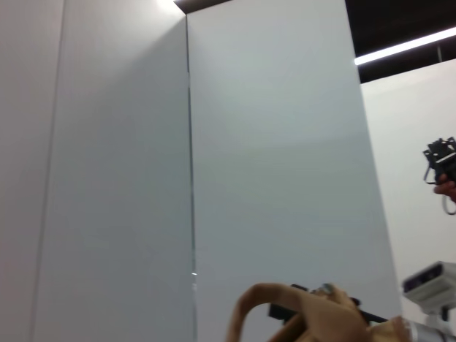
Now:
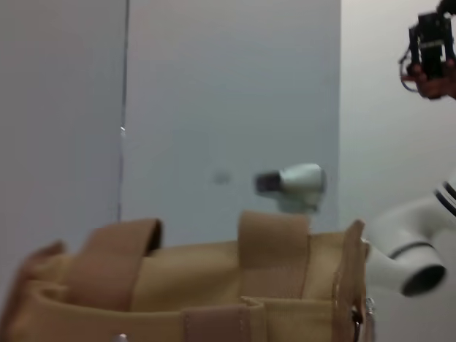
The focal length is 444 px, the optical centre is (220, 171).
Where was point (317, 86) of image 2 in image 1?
[365, 238]
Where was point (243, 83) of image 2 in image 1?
[296, 241]
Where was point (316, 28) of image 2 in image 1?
[354, 187]
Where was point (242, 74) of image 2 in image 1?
[294, 233]
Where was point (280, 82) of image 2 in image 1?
[330, 237]
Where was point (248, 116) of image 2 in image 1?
[305, 272]
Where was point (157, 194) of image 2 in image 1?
out of view
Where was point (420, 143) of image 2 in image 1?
out of view
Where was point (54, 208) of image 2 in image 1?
out of view
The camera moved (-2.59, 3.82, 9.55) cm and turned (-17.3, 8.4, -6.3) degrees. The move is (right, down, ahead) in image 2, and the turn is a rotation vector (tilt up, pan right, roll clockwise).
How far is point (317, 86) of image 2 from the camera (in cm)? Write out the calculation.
Same point in image 1: (365, 238)
Lens distortion: small
Corrected for the turn = (365, 238) rotated by (17.3, -8.4, 6.3) degrees = (294, 114)
Disparity in y = 114 - 86 = 28 px
Pixels from centre = 114 - 171 = -57 px
Depth = (focal length * move down - pixels from centre * move ahead) / disparity = (444 * 3.82 - (-57) * 9.55) / 28 = (1696.08 - (-544.35)) / 28 = 2240.43 / 28 = 80.0 cm
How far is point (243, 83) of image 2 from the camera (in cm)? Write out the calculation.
Same point in image 1: (296, 241)
Lens distortion: small
Corrected for the turn = (296, 241) rotated by (17.3, -8.4, 6.3) degrees = (229, 110)
Disparity in y = 110 - 83 = 27 px
Pixels from centre = 110 - 171 = -61 px
Depth = (focal length * move down - pixels from centre * move ahead) / disparity = (444 * 3.82 - (-61) * 9.55) / 27 = (1696.08 - (-582.55)) / 27 = 2278.63 / 27 = 84.4 cm
